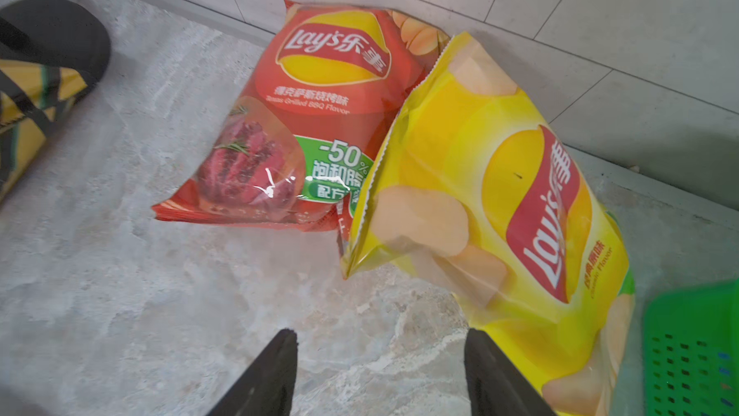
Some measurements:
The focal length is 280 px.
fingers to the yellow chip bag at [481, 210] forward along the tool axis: 4.9 cm
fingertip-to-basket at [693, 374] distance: 21.5 cm
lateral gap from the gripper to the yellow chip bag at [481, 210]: 4.6 cm to the right
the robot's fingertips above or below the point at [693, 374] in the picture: above
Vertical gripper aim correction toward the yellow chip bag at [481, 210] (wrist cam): up
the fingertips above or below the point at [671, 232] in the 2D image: below
